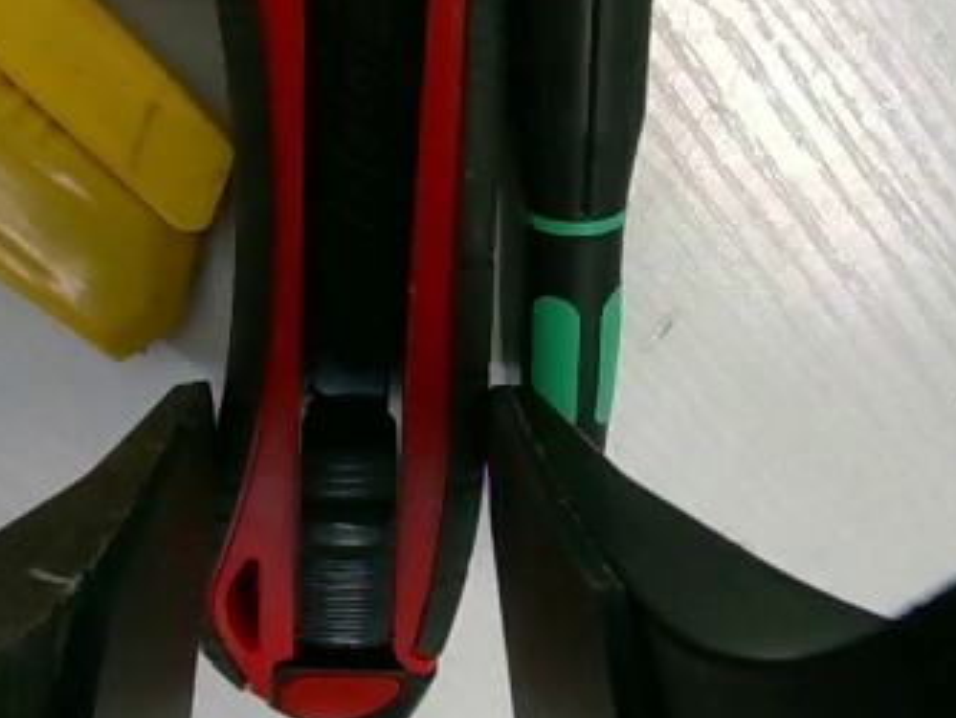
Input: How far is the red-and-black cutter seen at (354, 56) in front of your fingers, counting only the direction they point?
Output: That'd be 1.5 cm.
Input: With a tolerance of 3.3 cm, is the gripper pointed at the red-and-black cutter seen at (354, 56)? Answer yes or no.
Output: No.
